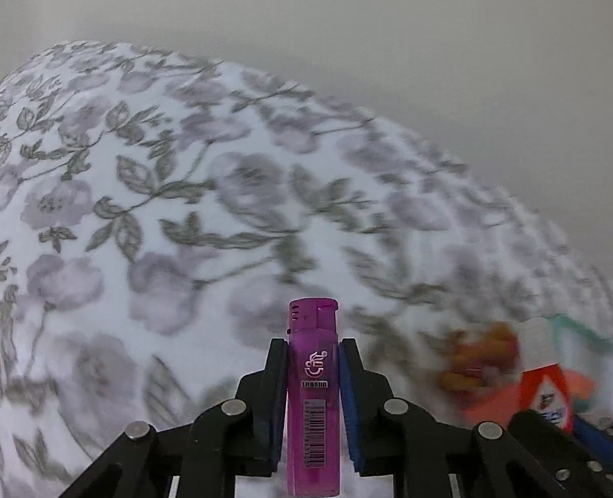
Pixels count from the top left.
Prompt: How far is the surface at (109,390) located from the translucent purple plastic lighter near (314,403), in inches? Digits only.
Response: 5.1

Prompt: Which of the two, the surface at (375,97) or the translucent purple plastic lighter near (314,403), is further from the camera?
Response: surface at (375,97)

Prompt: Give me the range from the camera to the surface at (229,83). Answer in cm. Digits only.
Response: 33.4

